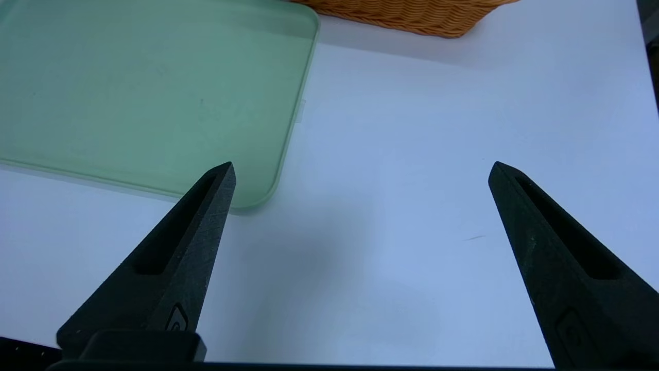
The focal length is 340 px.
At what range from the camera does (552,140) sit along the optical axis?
0.359m

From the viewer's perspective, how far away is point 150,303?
0.212 ft

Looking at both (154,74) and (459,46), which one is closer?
(154,74)

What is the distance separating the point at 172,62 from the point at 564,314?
0.423m

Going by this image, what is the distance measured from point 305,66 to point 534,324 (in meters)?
0.346

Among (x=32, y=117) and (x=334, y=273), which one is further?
(x=32, y=117)

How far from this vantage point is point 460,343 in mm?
284

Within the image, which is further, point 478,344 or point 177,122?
point 177,122

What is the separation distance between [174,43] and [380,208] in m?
0.308

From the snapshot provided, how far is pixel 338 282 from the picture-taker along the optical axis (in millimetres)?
300

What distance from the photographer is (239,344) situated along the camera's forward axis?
10.98 inches

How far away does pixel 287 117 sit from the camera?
359 mm

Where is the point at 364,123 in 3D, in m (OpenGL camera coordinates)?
(0.035, 0.069, -0.360)

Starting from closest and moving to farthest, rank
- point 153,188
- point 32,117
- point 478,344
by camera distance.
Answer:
point 478,344, point 153,188, point 32,117

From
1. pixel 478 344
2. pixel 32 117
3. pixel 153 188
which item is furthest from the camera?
pixel 32 117

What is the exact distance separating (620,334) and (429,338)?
249mm

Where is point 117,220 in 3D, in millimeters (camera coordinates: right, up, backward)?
(-204, -31, -315)

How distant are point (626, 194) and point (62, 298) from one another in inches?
21.53

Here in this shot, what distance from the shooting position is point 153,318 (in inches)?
2.47

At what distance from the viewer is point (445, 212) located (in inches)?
12.85

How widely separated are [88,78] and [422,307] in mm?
427

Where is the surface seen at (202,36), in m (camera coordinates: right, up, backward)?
(-0.155, 0.180, -0.396)

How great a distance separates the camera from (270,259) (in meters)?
0.306
